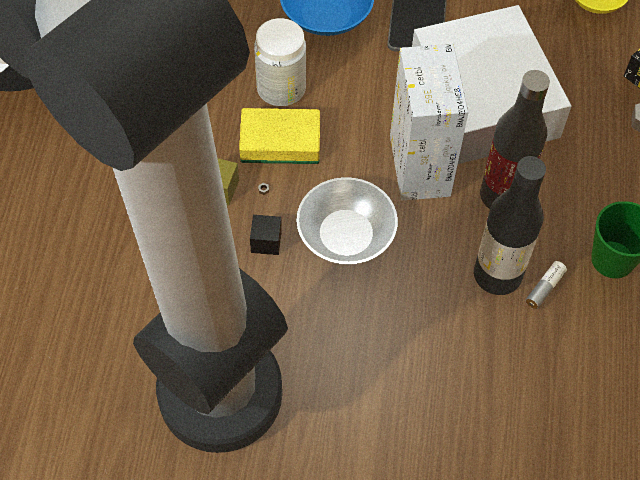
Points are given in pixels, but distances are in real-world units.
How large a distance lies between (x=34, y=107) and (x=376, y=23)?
0.481 meters

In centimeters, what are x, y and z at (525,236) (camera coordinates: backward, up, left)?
(-123.1, 0.4, -22.6)

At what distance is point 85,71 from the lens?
72.5 cm

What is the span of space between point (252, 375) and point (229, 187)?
0.916 ft

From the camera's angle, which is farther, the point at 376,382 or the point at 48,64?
the point at 376,382

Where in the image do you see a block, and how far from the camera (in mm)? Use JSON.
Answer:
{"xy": [265, 234], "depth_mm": 1349}

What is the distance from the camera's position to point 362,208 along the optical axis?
55.13 inches

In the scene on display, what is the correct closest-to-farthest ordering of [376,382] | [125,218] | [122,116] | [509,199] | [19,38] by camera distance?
1. [122,116]
2. [19,38]
3. [509,199]
4. [376,382]
5. [125,218]

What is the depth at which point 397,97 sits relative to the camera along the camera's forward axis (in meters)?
1.367

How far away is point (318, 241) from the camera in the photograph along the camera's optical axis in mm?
1376

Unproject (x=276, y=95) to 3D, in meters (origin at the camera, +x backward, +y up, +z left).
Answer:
(-1.462, 0.189, 0.057)

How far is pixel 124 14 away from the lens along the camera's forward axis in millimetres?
748

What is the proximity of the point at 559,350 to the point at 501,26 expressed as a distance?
0.441 meters

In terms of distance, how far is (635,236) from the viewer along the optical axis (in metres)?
1.359

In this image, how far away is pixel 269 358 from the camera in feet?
4.156

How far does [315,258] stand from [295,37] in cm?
28.1

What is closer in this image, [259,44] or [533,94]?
[533,94]

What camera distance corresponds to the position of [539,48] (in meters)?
1.453
